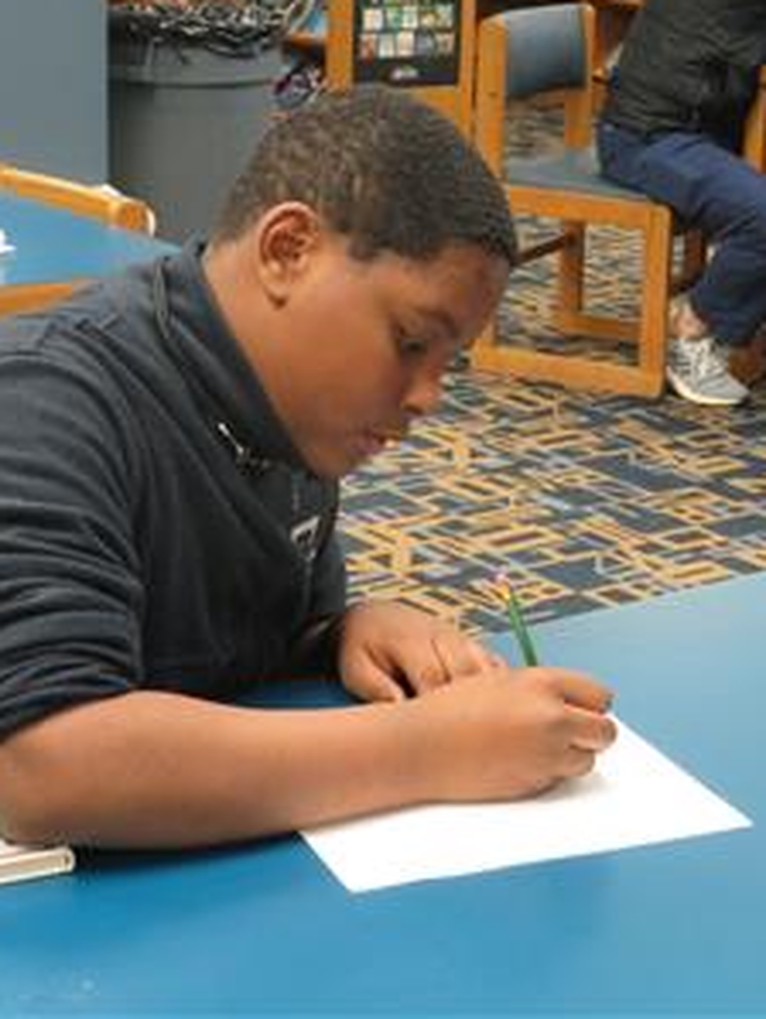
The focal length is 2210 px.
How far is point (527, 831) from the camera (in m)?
1.383
